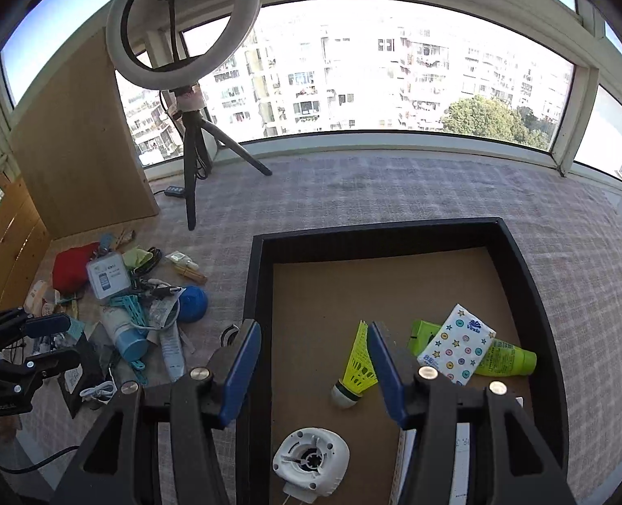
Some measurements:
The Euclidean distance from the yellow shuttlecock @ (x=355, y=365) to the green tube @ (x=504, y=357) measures 16.7 cm.
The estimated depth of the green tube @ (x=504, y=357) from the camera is 18.9 cm.
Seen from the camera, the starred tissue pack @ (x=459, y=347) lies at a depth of 19.4 cm.
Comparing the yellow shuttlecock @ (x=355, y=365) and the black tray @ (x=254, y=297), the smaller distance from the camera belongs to the yellow shuttlecock.
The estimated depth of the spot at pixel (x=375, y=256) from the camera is 30.6 cm.
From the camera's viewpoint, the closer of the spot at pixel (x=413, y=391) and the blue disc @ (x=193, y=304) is the spot at pixel (x=413, y=391).
